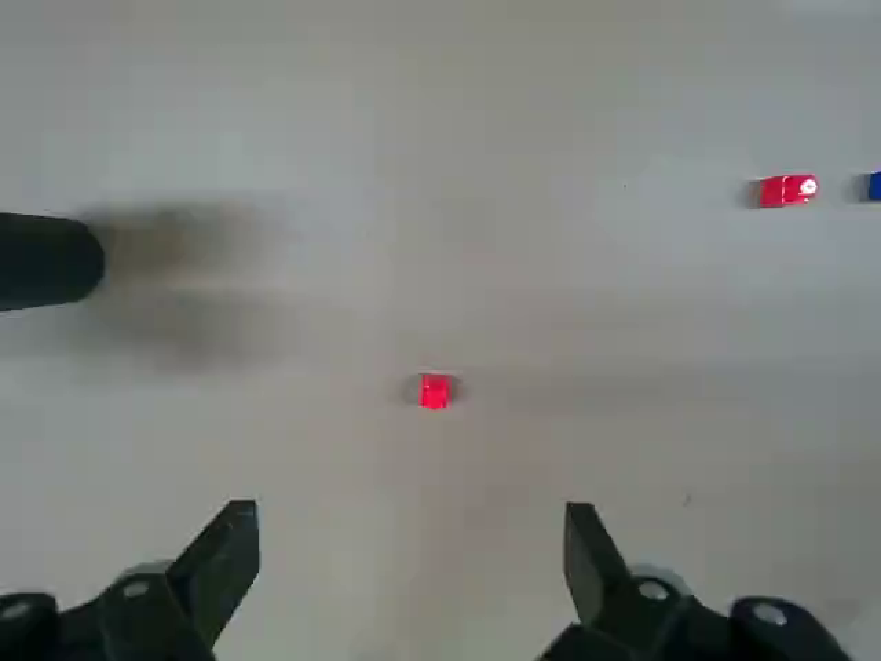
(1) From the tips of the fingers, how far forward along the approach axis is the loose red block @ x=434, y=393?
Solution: 17.1 inches.
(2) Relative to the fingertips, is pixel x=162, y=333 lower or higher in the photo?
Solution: Higher.
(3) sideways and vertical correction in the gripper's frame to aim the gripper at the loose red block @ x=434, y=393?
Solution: Left 0.3 inches / down 2.6 inches.
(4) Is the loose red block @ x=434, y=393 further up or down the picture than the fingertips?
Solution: Up.
